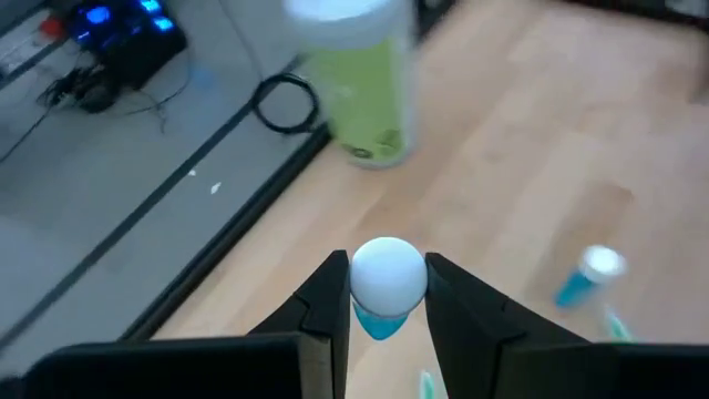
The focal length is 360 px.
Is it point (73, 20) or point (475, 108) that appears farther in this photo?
point (73, 20)

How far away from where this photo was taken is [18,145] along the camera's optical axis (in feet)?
6.74

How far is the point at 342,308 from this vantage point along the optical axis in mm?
71

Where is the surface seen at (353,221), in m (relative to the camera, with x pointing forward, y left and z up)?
(0.436, 0.004, -0.022)

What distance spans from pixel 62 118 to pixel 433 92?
246.8 centimetres

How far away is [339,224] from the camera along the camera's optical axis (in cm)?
43.9

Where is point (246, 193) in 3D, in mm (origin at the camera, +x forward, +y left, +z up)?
(1550, 479, 41)

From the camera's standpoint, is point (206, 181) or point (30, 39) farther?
point (30, 39)

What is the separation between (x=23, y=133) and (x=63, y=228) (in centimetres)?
90.5

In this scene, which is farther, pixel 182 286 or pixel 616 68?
pixel 616 68

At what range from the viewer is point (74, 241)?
162.6 centimetres

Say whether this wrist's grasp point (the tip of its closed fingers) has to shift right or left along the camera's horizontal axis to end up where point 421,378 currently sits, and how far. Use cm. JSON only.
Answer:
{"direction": "right", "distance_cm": 5.1}

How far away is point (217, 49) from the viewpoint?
83.51 inches

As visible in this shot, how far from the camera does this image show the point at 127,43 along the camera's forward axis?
1962 mm

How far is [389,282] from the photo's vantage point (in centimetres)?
9.8

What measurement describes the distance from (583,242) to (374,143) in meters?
0.24

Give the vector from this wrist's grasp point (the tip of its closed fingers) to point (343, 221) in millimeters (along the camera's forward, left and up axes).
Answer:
(330, 26, -3)

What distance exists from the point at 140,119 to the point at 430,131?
78.19 inches

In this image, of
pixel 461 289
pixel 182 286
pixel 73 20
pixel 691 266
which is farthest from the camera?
pixel 73 20

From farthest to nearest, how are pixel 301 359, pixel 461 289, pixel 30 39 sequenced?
pixel 30 39 → pixel 461 289 → pixel 301 359

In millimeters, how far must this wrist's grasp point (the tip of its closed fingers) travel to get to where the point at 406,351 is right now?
279

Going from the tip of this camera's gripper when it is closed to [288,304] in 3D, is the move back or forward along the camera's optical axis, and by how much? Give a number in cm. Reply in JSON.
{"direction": "back", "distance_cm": 3.7}

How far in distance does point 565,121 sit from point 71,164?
2291mm

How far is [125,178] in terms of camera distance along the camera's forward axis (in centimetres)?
174.8

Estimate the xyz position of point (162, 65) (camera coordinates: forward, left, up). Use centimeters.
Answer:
(215.3, 117.9, 82.9)

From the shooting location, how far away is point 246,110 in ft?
5.94

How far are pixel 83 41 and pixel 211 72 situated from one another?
0.62 meters
